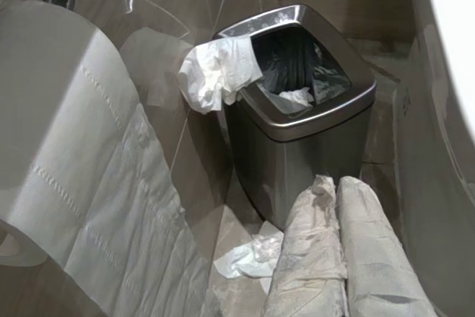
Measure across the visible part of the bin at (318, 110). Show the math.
Actual size: about 21.4 cm
Edges: (227, 130), (374, 98)
Apparent size = sqrt((374 - 227)^2 + (130 - 98)^2) = 150 px
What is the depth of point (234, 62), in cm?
60.5
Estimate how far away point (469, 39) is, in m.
0.482
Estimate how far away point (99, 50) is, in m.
0.205
